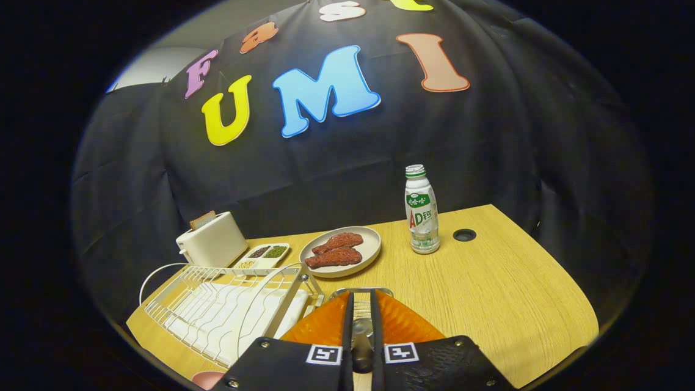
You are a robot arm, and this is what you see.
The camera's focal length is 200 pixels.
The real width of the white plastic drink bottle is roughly 5.8 centimeters.
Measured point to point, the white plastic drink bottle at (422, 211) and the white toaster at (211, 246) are 56.6 centimeters apart.
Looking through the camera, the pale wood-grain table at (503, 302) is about 20.4 centimeters away.
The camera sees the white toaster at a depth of 45.2 centimeters.
